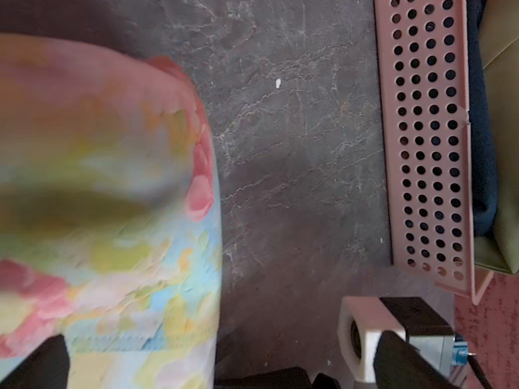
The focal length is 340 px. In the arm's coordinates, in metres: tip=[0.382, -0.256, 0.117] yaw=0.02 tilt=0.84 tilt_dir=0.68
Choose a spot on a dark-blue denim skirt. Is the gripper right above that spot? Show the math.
Dark-blue denim skirt: pixel (482, 121)
Going straight down, the gripper lands at: (139, 298)
Offset right in the image ≈ 0.318 m
Offset up in the image ≈ 0.083 m
Image right, in the arm's axes = (cos(yaw), sin(yaw)) = (cos(0.02), sin(0.02)) = (1.000, 0.020)
Image up, in the arm's axes = (-sin(yaw), cos(yaw)) = (-0.020, 1.000)
Move = offset right · image right + offset up · image up = 0.318 · (1.000, 0.020) + 0.083 · (-0.020, 1.000) = (0.316, 0.089) m
Target = tip + move = (0.382, -0.256) + (0.316, 0.089) = (0.698, -0.167) m
Length of the move = √(0.316² + 0.089²) = 0.328 m
Lined up (within 0.02 m)? 0.328 ≥ 0.02, so no
